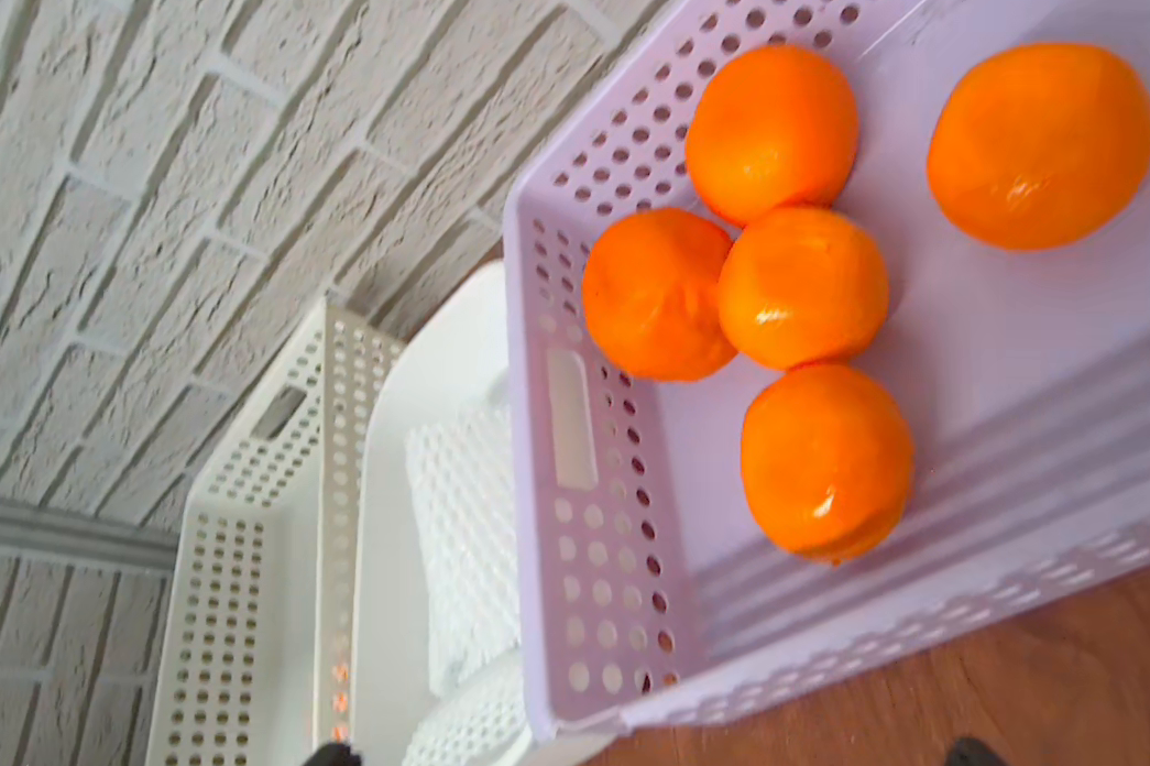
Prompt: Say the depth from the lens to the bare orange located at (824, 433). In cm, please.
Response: 24.1 centimetres

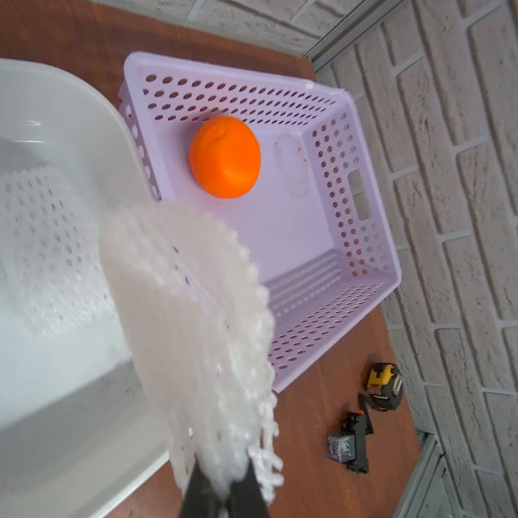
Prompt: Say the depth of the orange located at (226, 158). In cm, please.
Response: 28.0 centimetres

